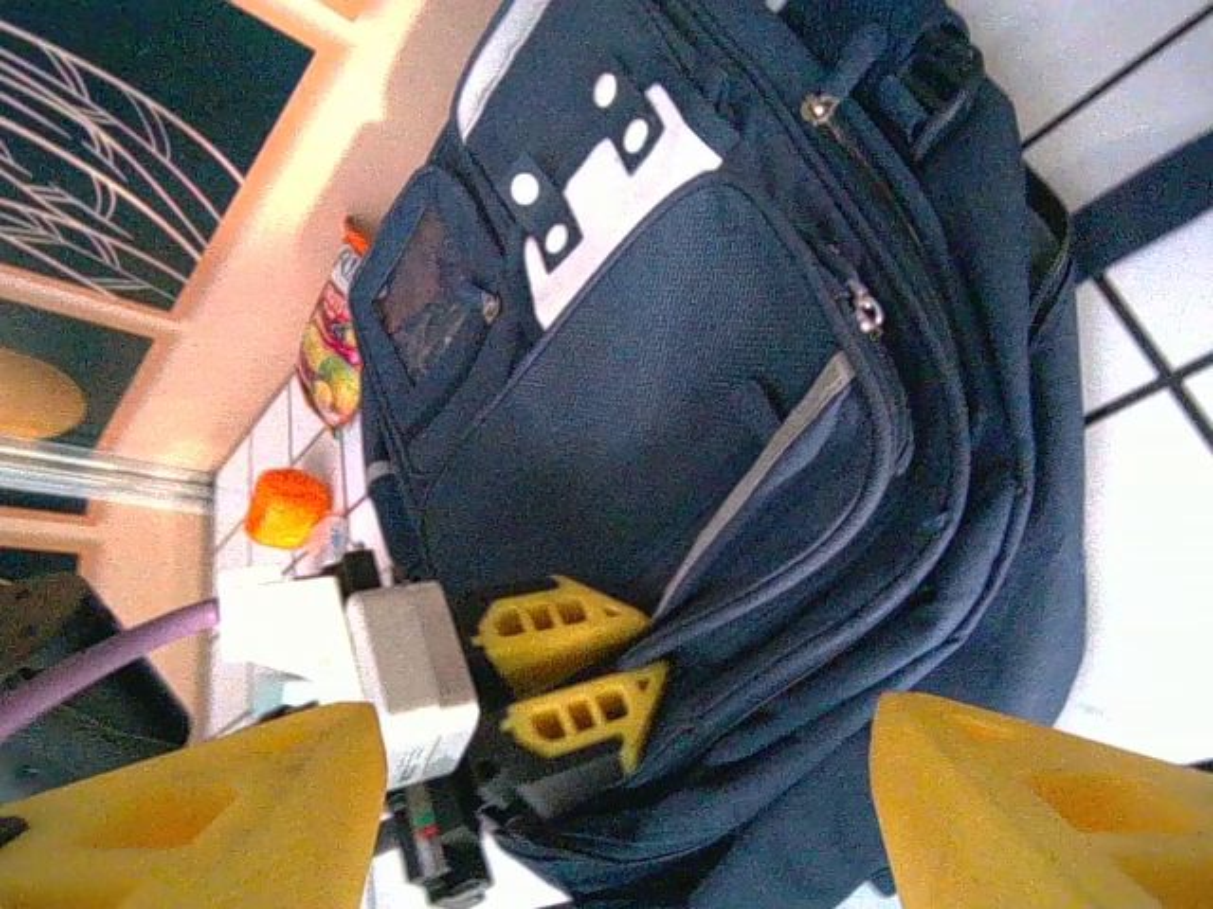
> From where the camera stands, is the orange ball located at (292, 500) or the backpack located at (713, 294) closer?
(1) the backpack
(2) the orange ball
1
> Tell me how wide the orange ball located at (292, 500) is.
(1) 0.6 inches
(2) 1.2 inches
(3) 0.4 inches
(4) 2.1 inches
4
